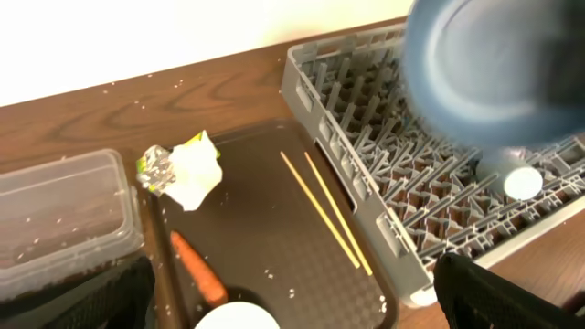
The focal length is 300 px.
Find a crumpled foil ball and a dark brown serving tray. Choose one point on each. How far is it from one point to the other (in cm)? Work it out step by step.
Crumpled foil ball: at (156, 164), depth ≈ 44.8 cm
Dark brown serving tray: at (273, 238), depth ≈ 47.2 cm
Difference in the image plane ≈ 21.1 cm
Depth difference = 47.2 − 44.8 = 2.4 cm
Distance = √(difference in the image plane² + depth difference²) = √(21.1² + 2.4²) = 21.2 cm
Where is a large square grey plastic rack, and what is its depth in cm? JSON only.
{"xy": [366, 137], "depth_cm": 57.3}
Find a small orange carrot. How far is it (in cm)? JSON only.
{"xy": [197, 273], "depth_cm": 41.1}
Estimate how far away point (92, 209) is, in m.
0.460
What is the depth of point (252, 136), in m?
0.564
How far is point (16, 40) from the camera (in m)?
0.467
